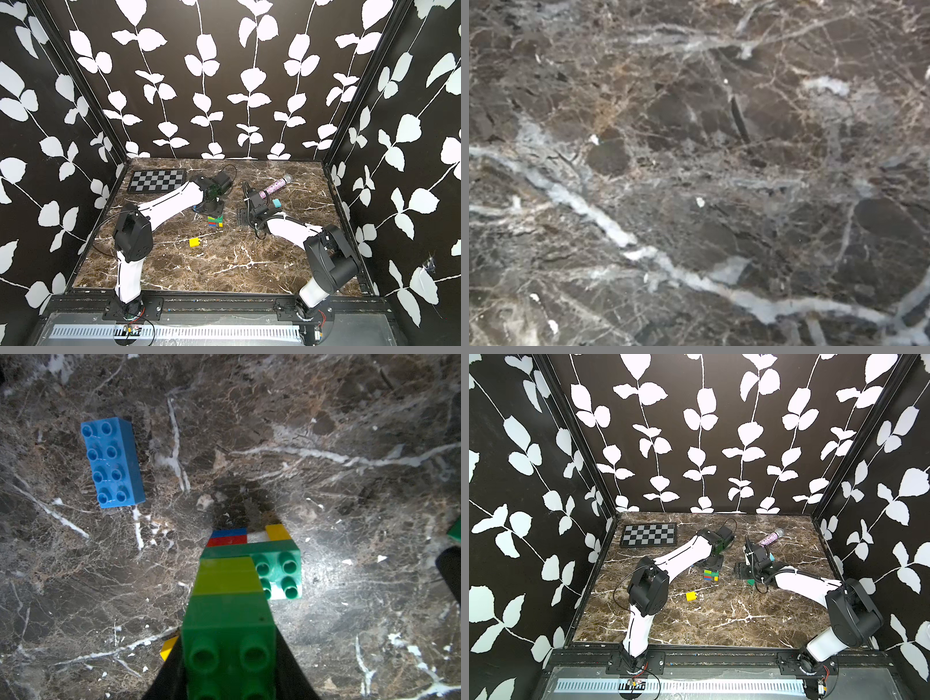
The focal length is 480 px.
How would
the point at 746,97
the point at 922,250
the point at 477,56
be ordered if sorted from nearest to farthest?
1. the point at 922,250
2. the point at 746,97
3. the point at 477,56

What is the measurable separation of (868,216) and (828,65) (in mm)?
51

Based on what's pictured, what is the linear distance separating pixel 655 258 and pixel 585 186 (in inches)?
1.45

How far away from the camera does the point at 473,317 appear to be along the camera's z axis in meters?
0.18

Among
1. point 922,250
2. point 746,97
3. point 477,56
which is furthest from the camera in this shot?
point 477,56

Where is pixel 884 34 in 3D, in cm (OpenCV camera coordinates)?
(6.4, -4.4, 16.8)

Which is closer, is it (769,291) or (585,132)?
(769,291)

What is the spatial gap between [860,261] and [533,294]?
115mm

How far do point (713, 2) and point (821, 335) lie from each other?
4.62 inches

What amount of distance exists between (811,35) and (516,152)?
0.384 feet

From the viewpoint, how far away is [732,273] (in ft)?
0.53

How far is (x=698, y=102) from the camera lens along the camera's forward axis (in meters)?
0.18

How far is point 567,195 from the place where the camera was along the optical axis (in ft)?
0.59

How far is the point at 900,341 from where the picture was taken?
0.482 ft

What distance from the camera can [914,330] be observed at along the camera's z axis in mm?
147

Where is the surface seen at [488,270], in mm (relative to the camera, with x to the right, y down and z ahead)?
(-78, 34, 179)

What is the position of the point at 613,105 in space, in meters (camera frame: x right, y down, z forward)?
(-0.032, -0.023, 0.183)

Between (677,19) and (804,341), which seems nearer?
(804,341)

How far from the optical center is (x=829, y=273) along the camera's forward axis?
6.11 inches

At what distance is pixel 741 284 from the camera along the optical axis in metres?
0.16

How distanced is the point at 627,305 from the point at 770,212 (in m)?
0.06

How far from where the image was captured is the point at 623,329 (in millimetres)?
164

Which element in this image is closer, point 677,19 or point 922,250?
point 922,250
